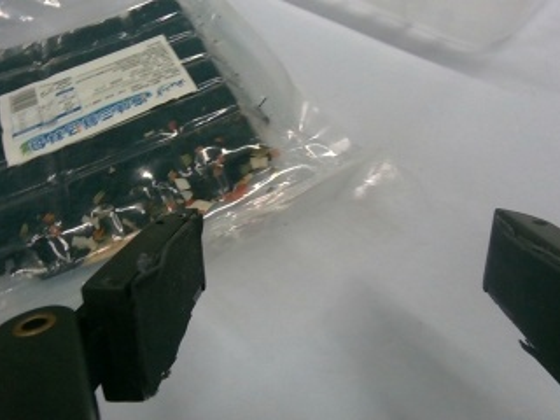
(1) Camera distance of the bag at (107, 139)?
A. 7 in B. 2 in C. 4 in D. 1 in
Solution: A
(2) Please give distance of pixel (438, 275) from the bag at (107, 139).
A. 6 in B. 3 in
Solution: A
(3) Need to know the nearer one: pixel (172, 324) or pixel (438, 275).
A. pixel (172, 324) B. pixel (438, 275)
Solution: A
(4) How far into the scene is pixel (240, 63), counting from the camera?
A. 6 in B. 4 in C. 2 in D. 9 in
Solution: D
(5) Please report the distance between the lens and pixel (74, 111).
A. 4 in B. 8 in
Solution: B
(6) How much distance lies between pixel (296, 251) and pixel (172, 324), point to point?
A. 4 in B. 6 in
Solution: A
